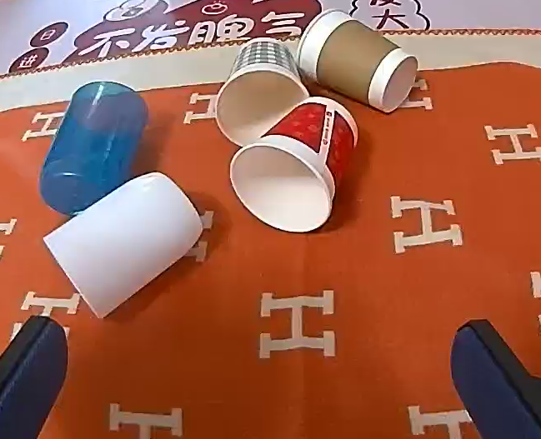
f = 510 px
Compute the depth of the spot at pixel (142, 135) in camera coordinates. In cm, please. 45.6
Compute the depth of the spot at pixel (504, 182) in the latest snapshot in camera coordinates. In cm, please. 36.3
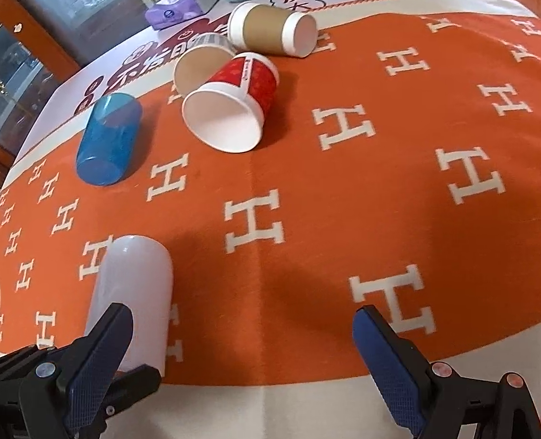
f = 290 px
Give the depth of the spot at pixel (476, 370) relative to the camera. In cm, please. 13.1
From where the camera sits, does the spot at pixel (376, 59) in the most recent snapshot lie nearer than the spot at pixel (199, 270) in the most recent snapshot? No
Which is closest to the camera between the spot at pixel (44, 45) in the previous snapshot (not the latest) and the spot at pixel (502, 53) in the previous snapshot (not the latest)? spot at pixel (502, 53) in the previous snapshot (not the latest)
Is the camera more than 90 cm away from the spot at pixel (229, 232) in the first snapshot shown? No
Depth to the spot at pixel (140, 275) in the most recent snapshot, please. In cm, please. 17.2
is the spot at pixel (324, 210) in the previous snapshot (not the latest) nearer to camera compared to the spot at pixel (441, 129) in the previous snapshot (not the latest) Yes
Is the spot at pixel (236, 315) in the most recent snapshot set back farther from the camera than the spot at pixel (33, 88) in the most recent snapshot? No
